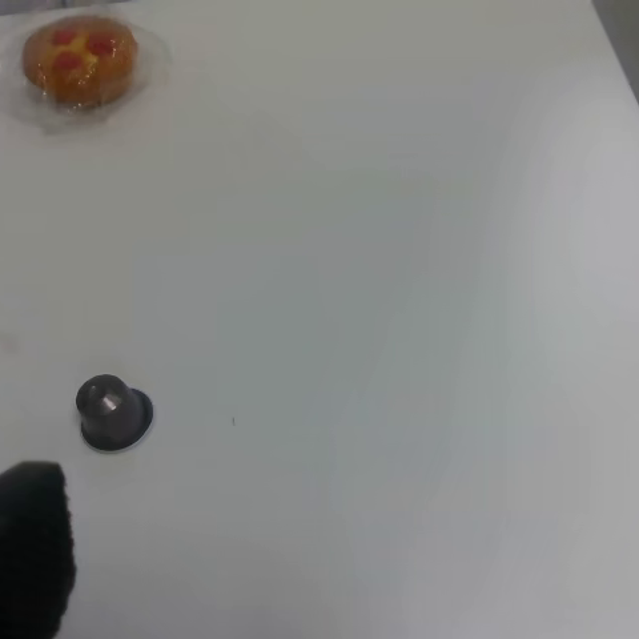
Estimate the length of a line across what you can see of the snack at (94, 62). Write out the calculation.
Physical size ≈ 7.0 cm
Endpoints: (23, 62), (135, 62)
Apparent size = 135 - 23 = 112 px
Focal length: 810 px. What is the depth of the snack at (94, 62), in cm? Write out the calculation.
Distance = focal length * physical size / apparent size = 810 * 7.0 / 112 = 50.6 cm
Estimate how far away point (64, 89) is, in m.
0.525
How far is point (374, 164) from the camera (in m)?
0.519
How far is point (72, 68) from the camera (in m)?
0.523
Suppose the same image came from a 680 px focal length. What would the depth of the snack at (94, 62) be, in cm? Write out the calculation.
Distance = focal length * physical size / apparent size = 680 * 7.0 / 112 = 42.5 cm
